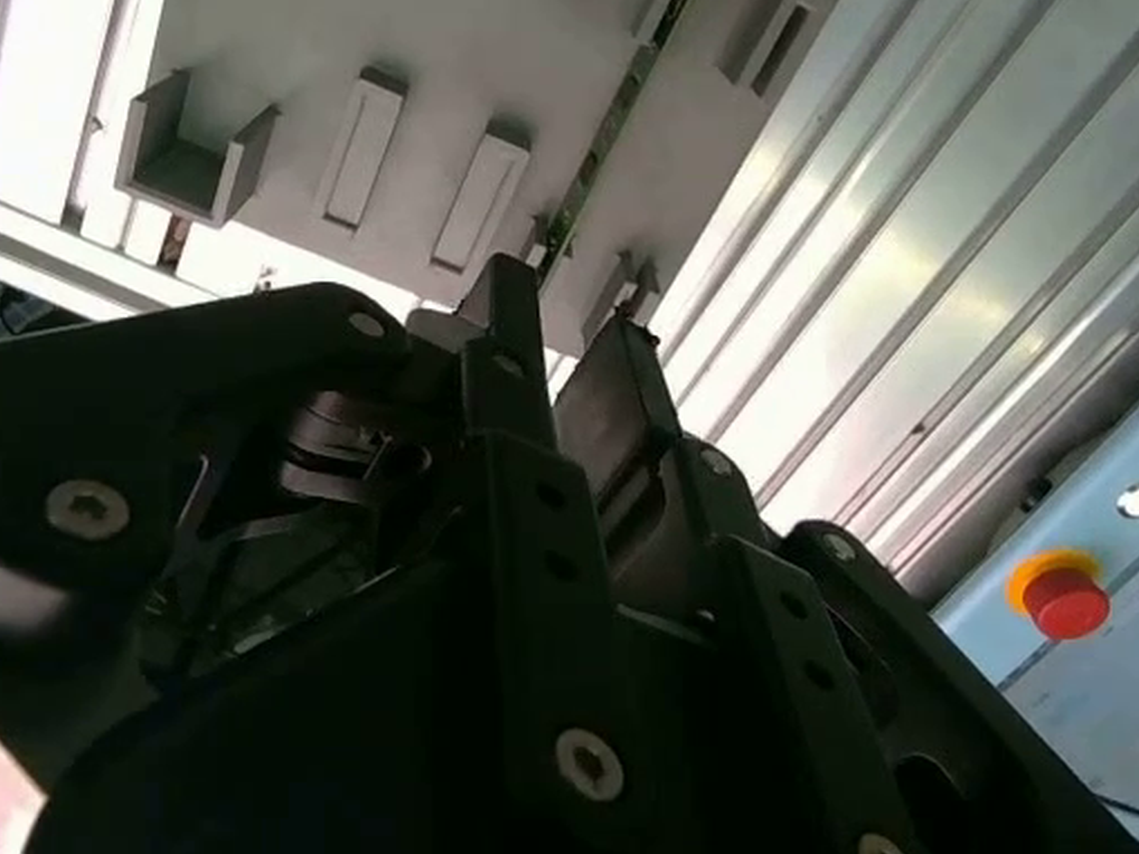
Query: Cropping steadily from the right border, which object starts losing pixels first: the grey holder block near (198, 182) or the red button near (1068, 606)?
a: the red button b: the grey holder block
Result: a
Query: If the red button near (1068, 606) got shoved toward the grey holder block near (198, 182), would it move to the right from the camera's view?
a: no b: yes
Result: a
